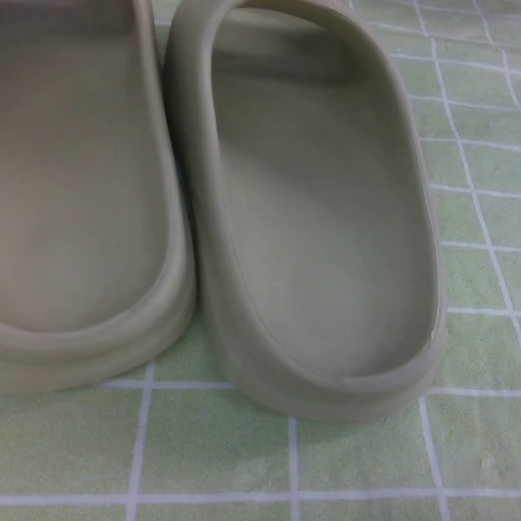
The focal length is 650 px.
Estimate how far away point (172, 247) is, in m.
0.23
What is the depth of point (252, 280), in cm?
23.3
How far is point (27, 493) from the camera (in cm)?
18.7
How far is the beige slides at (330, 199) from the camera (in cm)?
25.2
